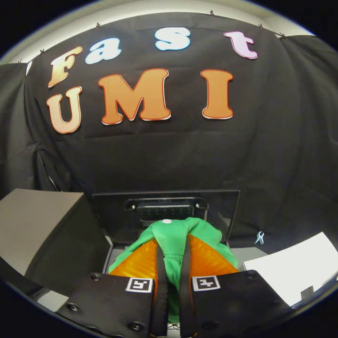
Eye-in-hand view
The estimated depth of point (63, 168) from the camera is 1.02 m.
In this image, the depth of the green garment at (176, 237) is roughly 0.12 m.
Point (83, 113) lies at roughly 0.77 m from the camera.
